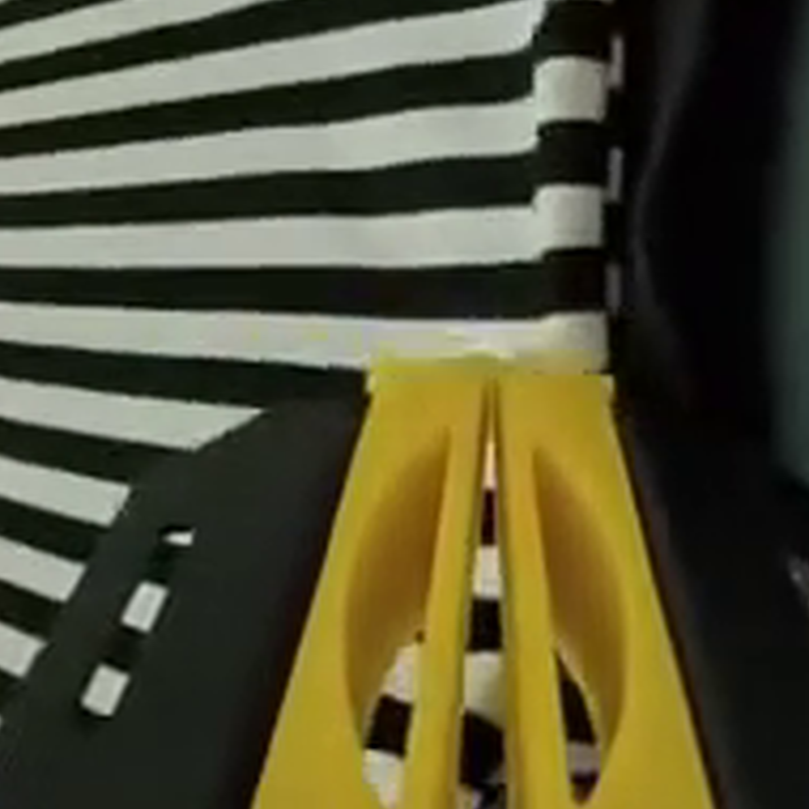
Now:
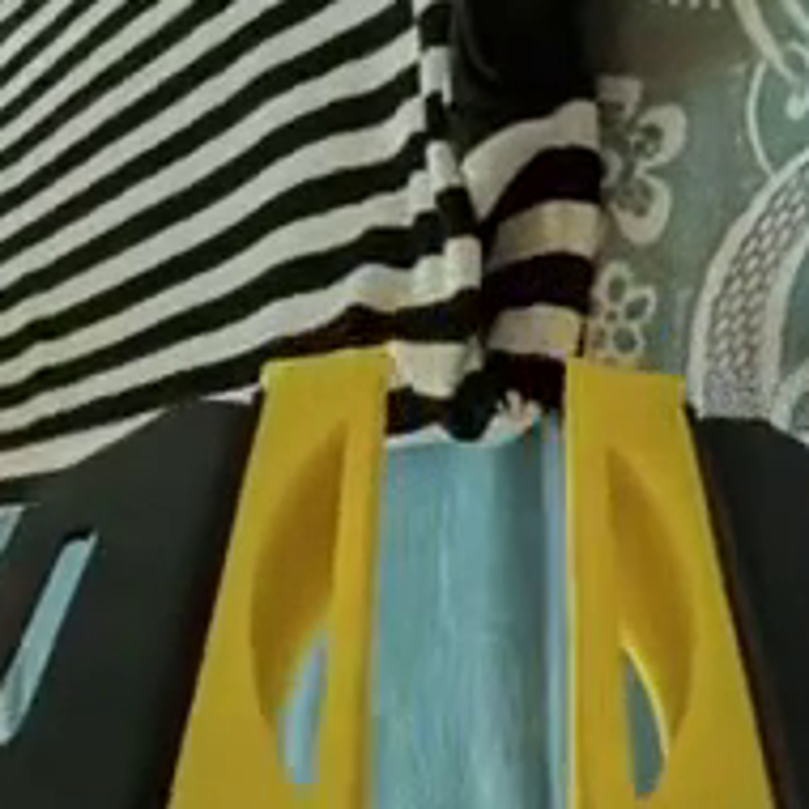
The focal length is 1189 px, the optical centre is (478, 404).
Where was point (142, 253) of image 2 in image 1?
[43, 489]
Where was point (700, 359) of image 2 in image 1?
out of view
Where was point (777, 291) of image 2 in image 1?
out of view
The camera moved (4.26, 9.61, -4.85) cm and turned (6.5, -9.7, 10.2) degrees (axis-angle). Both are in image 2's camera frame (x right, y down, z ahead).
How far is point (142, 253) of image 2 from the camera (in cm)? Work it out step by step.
Match in image 1: (43, 489)
Lens distortion: too large to triangulate
Depth ~ 29.6 cm
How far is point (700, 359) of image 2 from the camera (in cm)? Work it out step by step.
Match in image 1: out of view, so can't triangulate
Depth ~ 17.3 cm
